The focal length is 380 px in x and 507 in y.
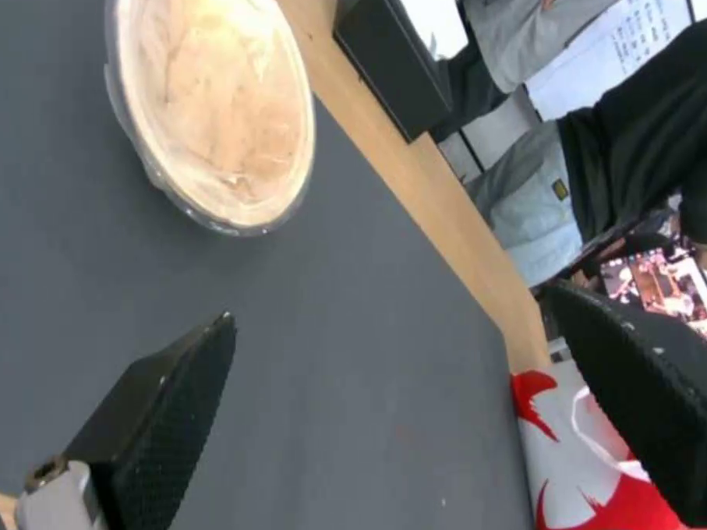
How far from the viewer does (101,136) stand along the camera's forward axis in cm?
25.2

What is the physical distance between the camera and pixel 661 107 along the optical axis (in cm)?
104.7

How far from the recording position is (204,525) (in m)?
0.221

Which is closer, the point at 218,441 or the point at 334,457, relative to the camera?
the point at 218,441

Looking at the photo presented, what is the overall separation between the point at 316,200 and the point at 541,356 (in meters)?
0.751

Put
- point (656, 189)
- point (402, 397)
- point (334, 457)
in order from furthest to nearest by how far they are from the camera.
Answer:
point (656, 189) > point (402, 397) > point (334, 457)

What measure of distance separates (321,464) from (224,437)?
0.086 m

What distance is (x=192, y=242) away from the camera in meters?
0.279

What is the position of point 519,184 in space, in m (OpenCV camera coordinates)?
(0.554, -0.200, 1.262)

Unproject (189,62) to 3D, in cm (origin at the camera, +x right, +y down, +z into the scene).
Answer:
(-12.5, -11.6, 29.4)

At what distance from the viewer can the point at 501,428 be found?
591 millimetres

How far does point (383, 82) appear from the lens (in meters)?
0.597

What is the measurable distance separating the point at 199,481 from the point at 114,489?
182 millimetres

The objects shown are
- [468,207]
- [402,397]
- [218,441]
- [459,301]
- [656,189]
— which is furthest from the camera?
[656,189]

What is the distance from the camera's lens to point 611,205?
3.830 feet

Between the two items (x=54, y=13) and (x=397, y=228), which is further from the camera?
(x=397, y=228)

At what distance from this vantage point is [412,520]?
36.0 centimetres

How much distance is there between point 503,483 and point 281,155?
46.1 centimetres

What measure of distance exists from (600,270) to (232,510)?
1.970 meters

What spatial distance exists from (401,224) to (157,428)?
50.0cm

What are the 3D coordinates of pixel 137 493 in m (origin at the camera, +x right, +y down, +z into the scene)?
(-0.041, 0.033, 0.072)

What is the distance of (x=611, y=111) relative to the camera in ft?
3.767

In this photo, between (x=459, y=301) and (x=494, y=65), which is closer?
(x=459, y=301)
